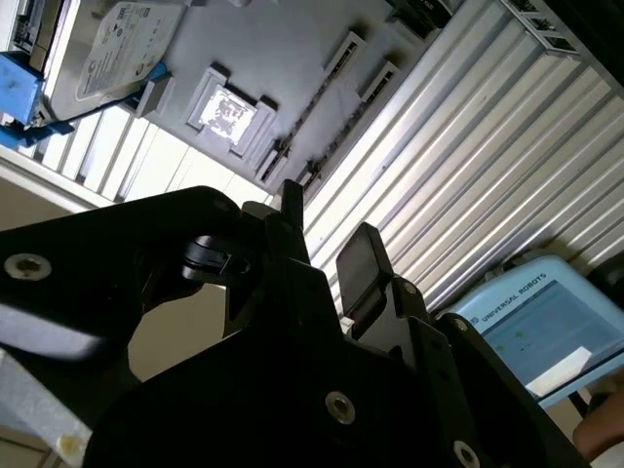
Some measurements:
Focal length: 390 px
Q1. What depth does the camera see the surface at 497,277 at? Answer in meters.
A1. 0.39

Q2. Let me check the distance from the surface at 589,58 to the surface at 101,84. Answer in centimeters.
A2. 28

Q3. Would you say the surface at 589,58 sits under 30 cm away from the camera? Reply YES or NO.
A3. YES.

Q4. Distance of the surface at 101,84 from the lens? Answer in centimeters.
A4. 23

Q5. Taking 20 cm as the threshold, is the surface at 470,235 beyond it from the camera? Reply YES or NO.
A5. YES.

